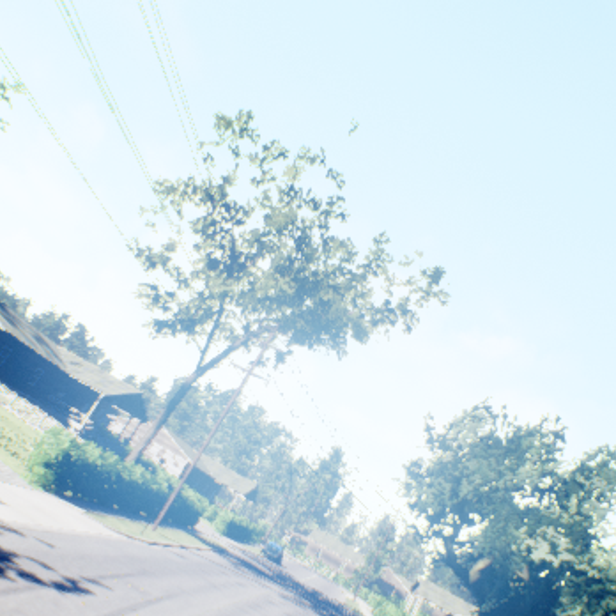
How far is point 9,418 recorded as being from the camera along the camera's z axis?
108ft

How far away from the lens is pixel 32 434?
33.2m

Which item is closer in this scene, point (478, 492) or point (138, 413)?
point (478, 492)

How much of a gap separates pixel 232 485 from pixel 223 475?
2.87 m

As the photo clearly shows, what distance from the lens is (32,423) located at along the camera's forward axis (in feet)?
116

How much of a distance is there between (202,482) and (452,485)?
5387 centimetres

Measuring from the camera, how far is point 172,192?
31739 millimetres

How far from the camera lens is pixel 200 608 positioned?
15.4m

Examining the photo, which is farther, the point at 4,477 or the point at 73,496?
the point at 73,496

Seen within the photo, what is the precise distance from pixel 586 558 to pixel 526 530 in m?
4.87

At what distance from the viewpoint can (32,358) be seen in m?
48.2

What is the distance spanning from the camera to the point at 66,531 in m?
15.5

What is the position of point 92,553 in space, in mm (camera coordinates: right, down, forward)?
(-5882, 6804, 14776)

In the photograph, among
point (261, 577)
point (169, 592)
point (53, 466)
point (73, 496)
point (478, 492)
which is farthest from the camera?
point (261, 577)

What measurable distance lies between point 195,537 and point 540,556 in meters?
21.2

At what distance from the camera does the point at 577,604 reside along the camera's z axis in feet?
76.6

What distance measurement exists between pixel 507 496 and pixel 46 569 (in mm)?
16792

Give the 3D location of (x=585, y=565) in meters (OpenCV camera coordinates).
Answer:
(11.59, 10.86, 22.11)

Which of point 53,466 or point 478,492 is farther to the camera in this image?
point 478,492

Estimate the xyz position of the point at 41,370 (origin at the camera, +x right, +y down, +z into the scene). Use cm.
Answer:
(-2450, 627, 5228)

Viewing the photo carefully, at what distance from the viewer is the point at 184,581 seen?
59.0 feet

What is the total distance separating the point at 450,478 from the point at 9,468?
17880 millimetres

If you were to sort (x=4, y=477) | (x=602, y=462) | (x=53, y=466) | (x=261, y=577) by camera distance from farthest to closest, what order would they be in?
(x=261, y=577) → (x=602, y=462) → (x=53, y=466) → (x=4, y=477)
